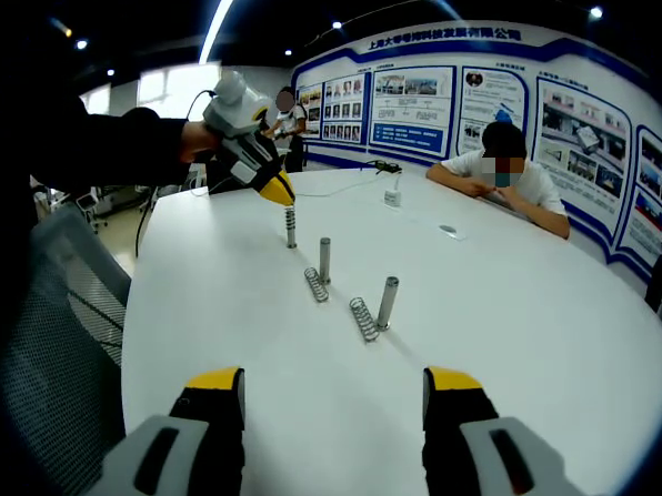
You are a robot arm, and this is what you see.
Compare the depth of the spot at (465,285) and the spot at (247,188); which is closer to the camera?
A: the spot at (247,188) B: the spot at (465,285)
B
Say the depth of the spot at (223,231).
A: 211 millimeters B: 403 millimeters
B
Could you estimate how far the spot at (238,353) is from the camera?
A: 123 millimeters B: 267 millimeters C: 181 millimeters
C
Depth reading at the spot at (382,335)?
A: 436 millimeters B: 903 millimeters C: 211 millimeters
C
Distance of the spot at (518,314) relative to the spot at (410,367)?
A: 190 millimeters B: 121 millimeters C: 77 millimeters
A
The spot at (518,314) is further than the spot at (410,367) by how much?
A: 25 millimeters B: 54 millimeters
B
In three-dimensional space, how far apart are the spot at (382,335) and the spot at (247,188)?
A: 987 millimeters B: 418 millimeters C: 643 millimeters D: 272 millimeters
C
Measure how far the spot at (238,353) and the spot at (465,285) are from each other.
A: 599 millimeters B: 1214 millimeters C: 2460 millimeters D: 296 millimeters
D
